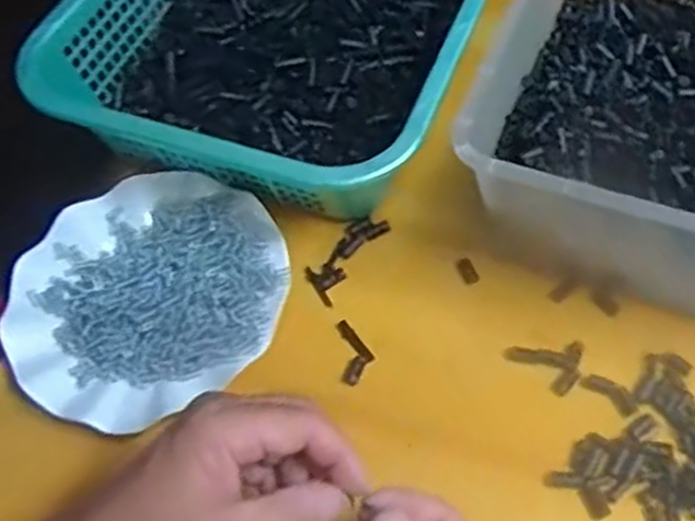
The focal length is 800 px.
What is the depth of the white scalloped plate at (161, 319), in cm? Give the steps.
Edge pixels: (6, 303), (284, 303)
Real span ≈ 19.1 cm
Span in the image = 284 - 6 = 278 px
Distance from the camera = focal length · real span / span in the image = 800 · 19.1 / 278 = 55.0 cm
